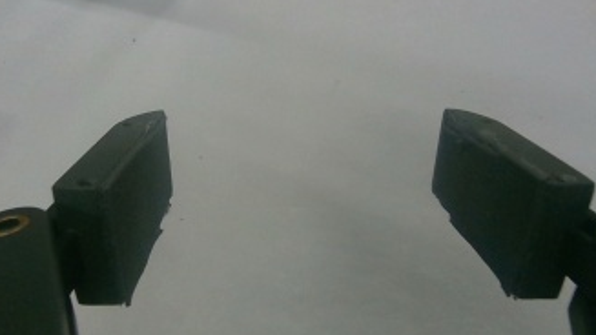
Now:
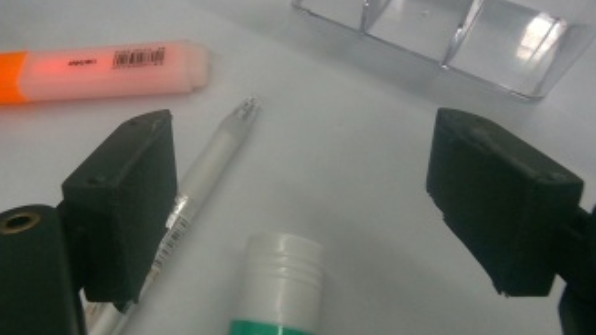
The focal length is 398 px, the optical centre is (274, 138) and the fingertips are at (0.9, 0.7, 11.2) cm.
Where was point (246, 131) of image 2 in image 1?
out of view
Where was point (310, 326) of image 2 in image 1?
out of view
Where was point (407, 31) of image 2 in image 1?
out of view
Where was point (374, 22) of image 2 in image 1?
out of view
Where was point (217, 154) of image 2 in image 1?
out of view
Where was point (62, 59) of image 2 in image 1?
out of view
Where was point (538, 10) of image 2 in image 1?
out of view
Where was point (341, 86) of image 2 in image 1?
[38, 8]
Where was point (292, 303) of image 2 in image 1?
out of view
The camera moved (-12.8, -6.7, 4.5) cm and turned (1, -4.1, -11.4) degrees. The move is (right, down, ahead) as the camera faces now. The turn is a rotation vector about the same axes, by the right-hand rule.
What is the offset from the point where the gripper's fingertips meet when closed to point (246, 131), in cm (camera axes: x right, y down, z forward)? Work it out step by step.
Match in image 1: out of view, so can't triangulate
Depth ≈ 16.7 cm
Right of the camera = (x − centre x) × depth ÷ focal length = (246 − 274) × 16.7 ÷ 398 = -1.2 cm
Down from the camera = (y − centre y) × depth ÷ focal length = (131 − 138) × 16.7 ÷ 398 = -0.3 cm
Offset = (right, down, depth) − fingertips = (-1.2, -0.3, 16.7) − (0.9, 0.7, 11.2) = (-2.1, -1.0, 5.5) cm
Would the fingertips close on that exact spot? no
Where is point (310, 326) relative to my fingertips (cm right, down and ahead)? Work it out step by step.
Match in image 1: out of view, so can't triangulate
Depth ≈ 11.2 cm
Right of the camera = (x − centre x) × depth ÷ focal length = (310 − 274) × 11.2 ÷ 398 = 1.0 cm
Down from the camera = (y − centre y) × depth ÷ focal length = (326 − 138) × 11.2 ÷ 398 = 5.3 cm
Offset = (right, down, depth) − fingertips = (1.0, 5.3, 11.2) − (0.9, 0.7, 11.2) = (0.1, 4.6, 0.0) cm
Would the fingertips close on that exact spot? no
